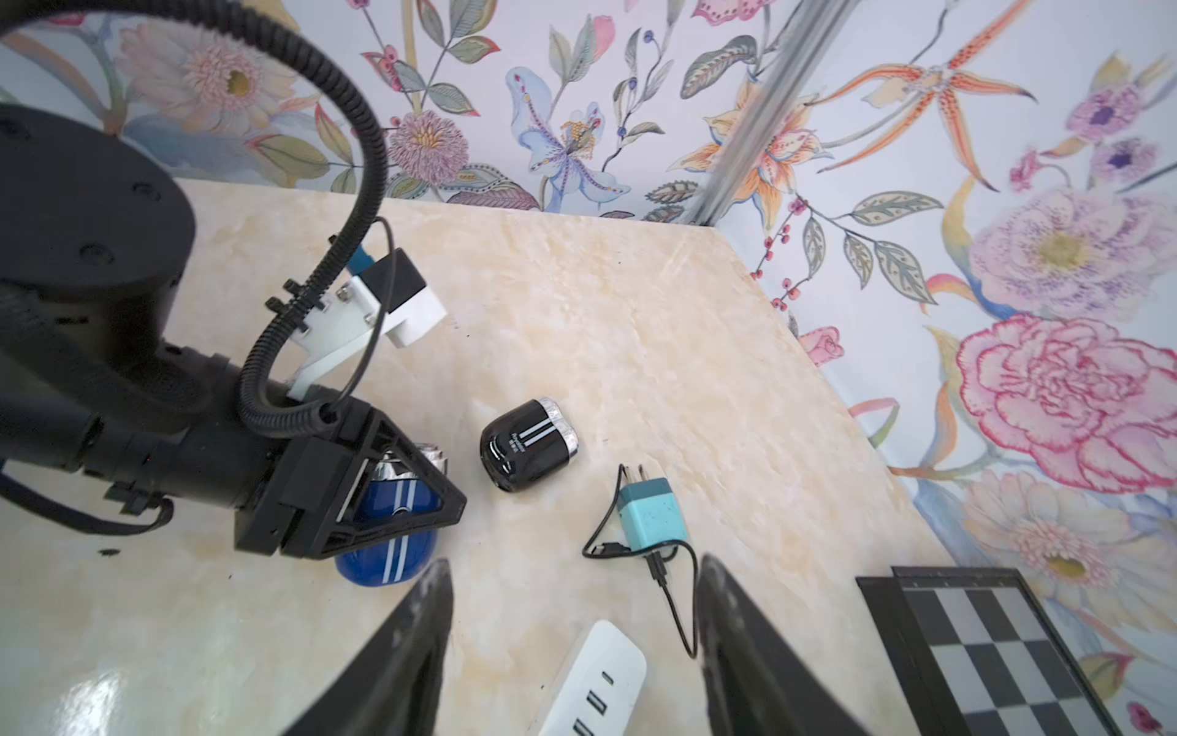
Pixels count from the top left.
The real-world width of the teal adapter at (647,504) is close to 4.5 cm.
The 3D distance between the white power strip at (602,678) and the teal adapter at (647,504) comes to 10.8 cm.
